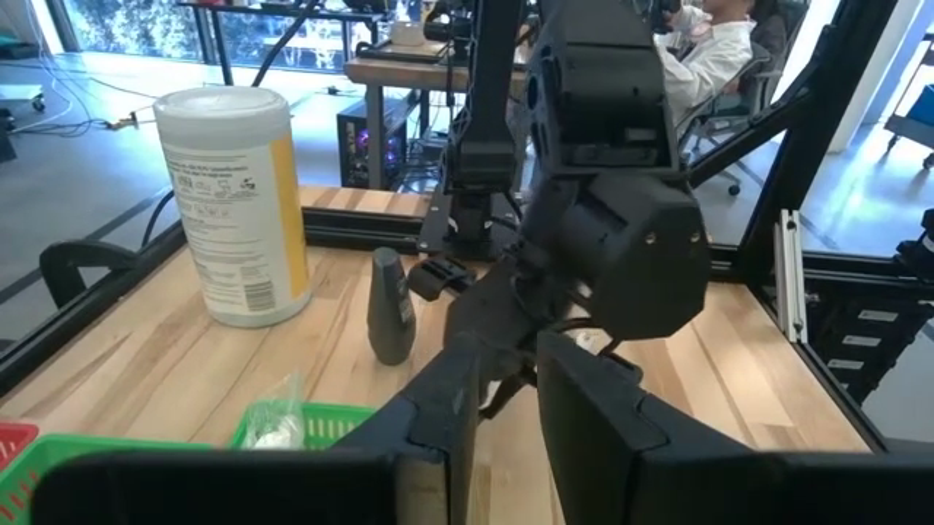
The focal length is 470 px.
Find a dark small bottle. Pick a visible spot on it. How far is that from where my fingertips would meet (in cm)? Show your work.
Where the fingertips would meet: at (513, 349), depth ~ 11.0 cm
Dark small bottle: at (390, 314), depth ~ 41.0 cm
Forward = object depth - fingertip depth = 41.0 - 11.0 = 30.0 cm
Right of the fingertips ~ -7.9 cm
Down from the fingertips ~ 2.2 cm
Distance = sqrt(forward**2 + right**2 + down**2) = sqrt(30.0**2 + (-7.9)**2 + 2.2**2) = 31.1 cm
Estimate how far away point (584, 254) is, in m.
0.24
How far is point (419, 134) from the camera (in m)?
2.96
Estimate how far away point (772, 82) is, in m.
2.78
